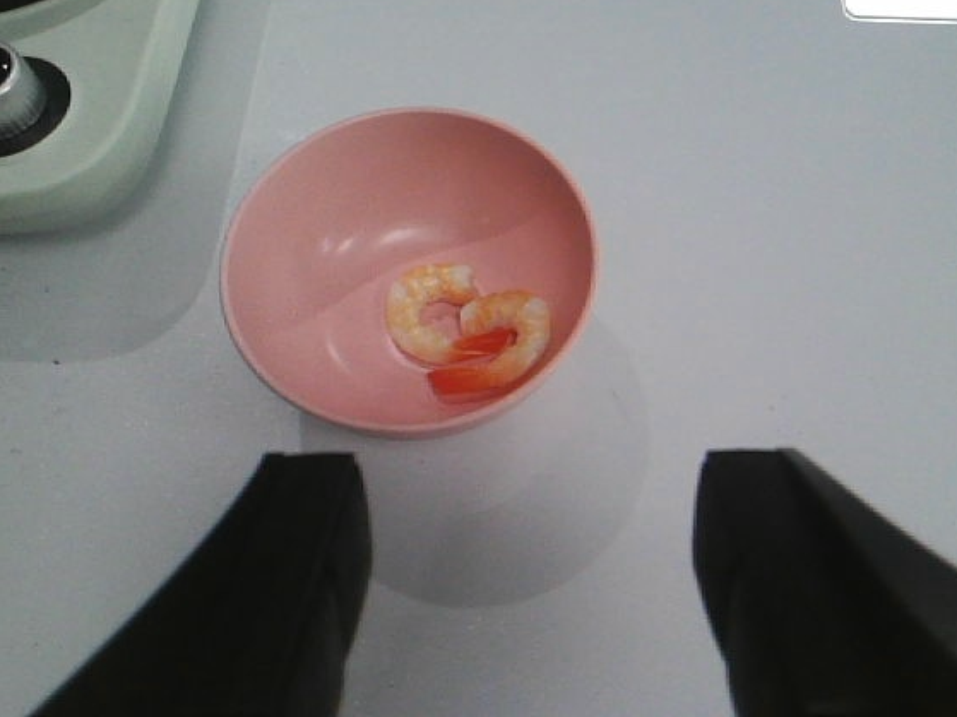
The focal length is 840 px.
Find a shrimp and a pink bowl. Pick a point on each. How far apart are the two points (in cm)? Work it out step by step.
Shrimp: at (514, 310), depth ~ 33.6 cm
Pink bowl: at (392, 190), depth ~ 35.0 cm
Difference in the image plane ~ 7.1 cm
Depth difference = 35.0 - 33.6 = 1.4 cm
Total distance = sqrt(difference in the image plane**2 + depth difference**2) = sqrt(7.1**2 + 1.4**2) = 7.2 cm
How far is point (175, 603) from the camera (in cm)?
8.3
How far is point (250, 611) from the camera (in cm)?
8.2
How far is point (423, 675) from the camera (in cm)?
29.3
